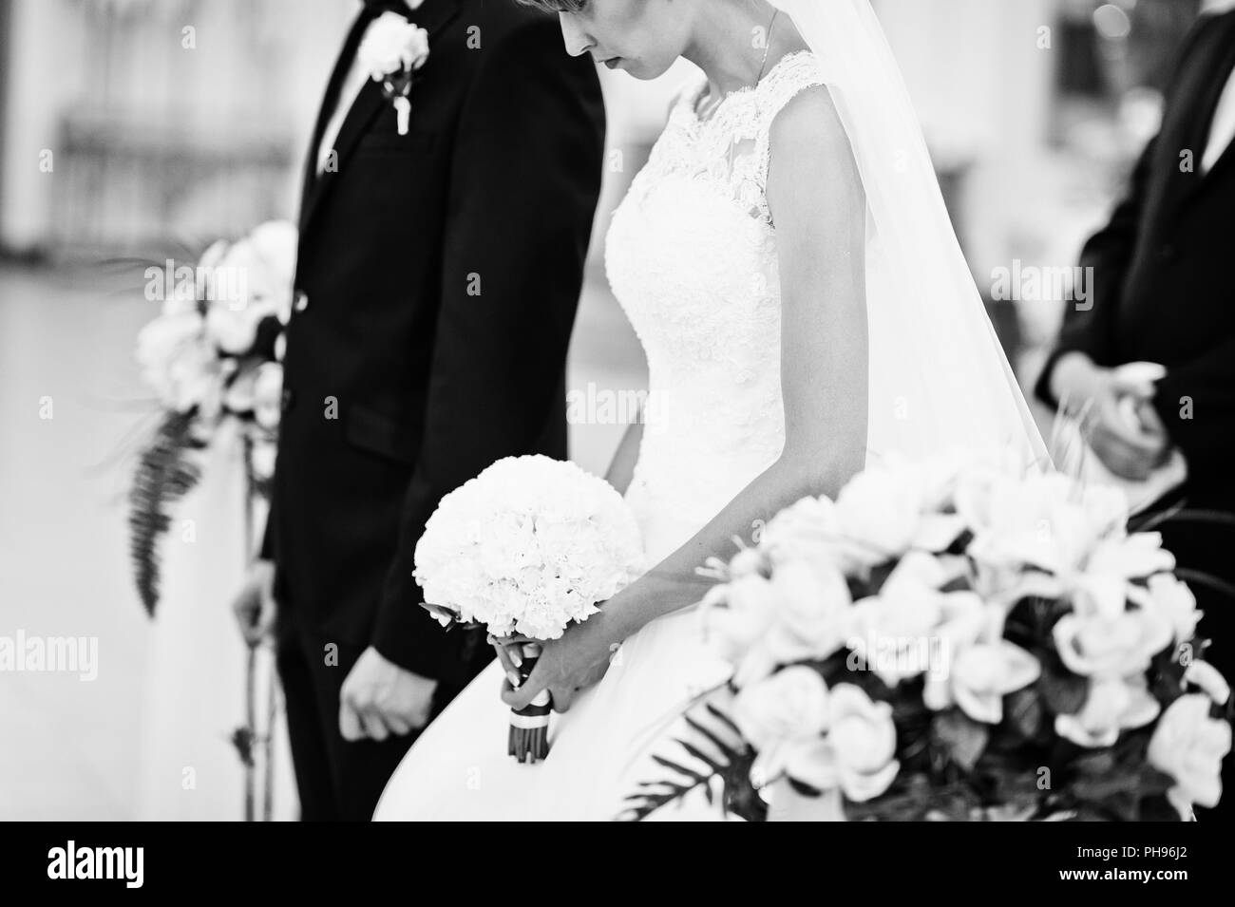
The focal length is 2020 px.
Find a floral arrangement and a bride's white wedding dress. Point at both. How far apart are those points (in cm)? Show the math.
Floral arrangement: at (210, 373), depth ≈ 232.3 cm
Bride's white wedding dress: at (677, 471), depth ≈ 196.6 cm
Offset across the image ≈ 53.9 cm
Depth offset = 232.3 - 196.6 = 35.7 cm
Distance = √(offset across the image² + depth offset²) = √(53.9² + 35.7²) = 64.7 cm
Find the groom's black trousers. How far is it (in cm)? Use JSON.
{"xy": [319, 734], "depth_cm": 223.7}
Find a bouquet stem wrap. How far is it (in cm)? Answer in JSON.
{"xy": [530, 716], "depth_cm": 186.9}
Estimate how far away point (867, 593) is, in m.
1.540
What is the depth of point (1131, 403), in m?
2.202
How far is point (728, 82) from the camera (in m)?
1.919
